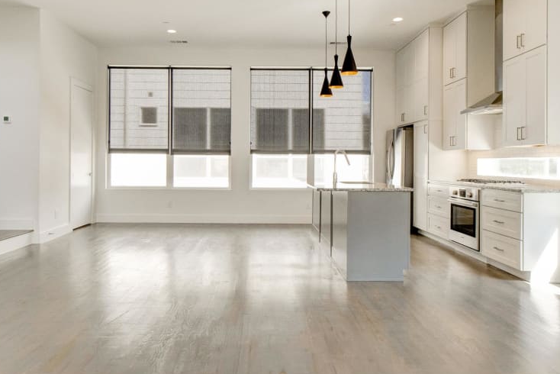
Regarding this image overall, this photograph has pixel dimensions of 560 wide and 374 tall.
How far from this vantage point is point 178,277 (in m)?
3.98

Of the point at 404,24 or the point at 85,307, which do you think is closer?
the point at 85,307

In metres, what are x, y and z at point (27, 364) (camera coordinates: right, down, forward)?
(-1.40, 0.98, 2.27)

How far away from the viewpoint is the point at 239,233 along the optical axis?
6.42m

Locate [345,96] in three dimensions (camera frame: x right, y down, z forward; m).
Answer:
(1.24, -1.72, 7.54)

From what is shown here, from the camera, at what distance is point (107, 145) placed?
7.40 metres

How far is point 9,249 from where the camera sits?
5064 millimetres

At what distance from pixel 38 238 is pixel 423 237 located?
5671mm

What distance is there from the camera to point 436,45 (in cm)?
606

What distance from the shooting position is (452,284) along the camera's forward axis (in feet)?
12.9

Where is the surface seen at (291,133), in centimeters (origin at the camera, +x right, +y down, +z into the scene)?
(22, -100, 751)

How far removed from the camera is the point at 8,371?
219cm

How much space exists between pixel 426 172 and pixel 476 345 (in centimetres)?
400

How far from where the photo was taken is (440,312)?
10.4 feet

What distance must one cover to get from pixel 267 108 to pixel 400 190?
407 centimetres

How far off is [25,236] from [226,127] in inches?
144

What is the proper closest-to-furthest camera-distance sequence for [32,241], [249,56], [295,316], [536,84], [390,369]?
1. [390,369]
2. [295,316]
3. [536,84]
4. [32,241]
5. [249,56]

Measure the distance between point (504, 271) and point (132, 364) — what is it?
3.89 m

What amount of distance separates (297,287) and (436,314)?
1186 millimetres

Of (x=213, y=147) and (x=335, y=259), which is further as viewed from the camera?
(x=213, y=147)

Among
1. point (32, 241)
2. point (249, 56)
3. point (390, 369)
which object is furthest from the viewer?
point (249, 56)

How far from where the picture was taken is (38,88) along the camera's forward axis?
5424mm

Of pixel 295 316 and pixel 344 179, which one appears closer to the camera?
pixel 295 316
